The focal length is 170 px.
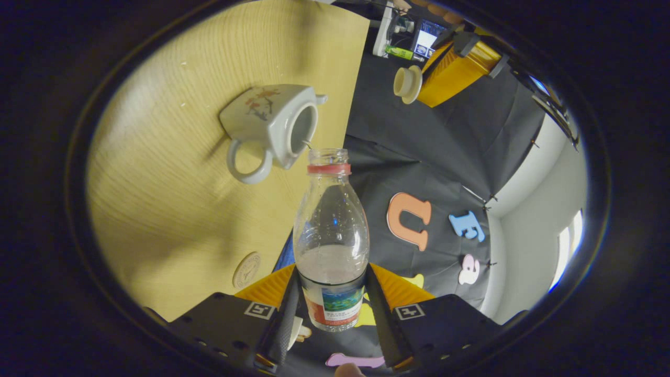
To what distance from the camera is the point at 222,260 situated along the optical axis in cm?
23.7

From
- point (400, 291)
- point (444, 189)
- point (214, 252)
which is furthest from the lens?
point (444, 189)

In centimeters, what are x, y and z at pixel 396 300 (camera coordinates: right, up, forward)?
(3.7, -7.7, 8.0)

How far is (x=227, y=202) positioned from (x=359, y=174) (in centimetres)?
80.9

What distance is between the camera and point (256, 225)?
1.110 feet

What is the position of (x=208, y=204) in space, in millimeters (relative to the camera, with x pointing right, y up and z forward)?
(-173, -18, 177)

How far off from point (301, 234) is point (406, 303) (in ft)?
0.295

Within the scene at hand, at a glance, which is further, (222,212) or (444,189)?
(444,189)

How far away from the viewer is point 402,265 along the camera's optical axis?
700 mm

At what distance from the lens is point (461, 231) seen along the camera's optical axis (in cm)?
93.6

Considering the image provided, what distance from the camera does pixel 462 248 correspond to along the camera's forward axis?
85.6 cm

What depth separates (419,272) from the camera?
0.696 m

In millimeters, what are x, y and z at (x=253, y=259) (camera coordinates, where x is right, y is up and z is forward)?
(-223, -203, 375)

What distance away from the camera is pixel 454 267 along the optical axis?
75.4cm

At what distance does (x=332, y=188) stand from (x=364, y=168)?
3.014ft

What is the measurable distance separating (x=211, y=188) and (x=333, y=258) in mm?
183

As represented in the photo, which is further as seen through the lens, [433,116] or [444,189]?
[444,189]

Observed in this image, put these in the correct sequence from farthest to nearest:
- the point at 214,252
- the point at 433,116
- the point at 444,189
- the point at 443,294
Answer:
the point at 444,189 → the point at 433,116 → the point at 443,294 → the point at 214,252

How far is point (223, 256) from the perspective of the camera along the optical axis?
241 mm

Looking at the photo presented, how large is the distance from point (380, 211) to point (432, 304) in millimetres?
789

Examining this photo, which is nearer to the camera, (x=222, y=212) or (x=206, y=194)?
(x=206, y=194)

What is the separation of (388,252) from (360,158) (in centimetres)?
66.0

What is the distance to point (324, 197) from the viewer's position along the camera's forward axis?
4.44 inches
